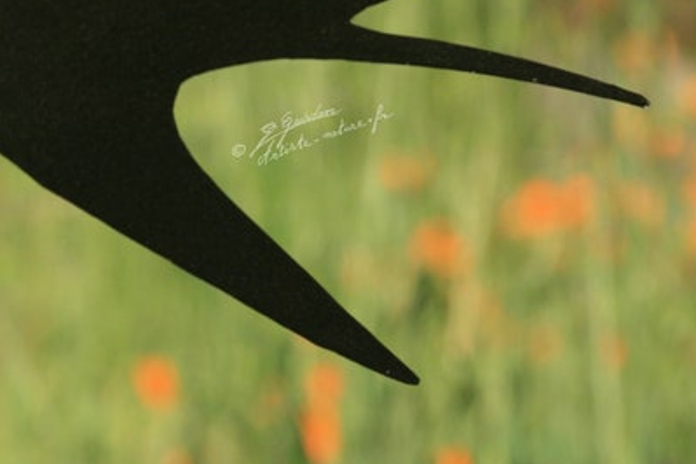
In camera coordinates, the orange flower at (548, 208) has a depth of 148 cm.
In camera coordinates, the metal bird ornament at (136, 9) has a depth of 68 cm.
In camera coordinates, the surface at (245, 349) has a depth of 128 cm.
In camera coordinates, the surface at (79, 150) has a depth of 67 cm.
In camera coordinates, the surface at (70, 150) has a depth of 67 cm.
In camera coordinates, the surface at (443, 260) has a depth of 143 cm.
